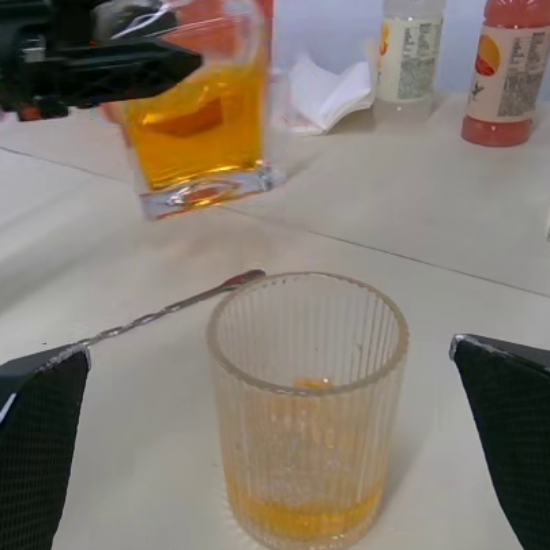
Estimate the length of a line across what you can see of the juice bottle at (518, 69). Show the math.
True span ≈ 5.9 cm
Opposite edges: (475, 61), (542, 74)
Span in the image = √((542 - 475)² + (74 - 61)²) = 68 px
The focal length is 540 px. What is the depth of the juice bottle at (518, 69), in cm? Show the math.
Depth = focal length × true span / span in the image = 540 × 5.9 / 68 = 46.9 cm
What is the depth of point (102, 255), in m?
0.411
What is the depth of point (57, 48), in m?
0.258
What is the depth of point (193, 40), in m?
0.296
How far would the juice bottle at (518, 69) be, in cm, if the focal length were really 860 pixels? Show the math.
Depth = focal length × true span / span in the image = 860 × 5.9 / 68 = 74.6 cm
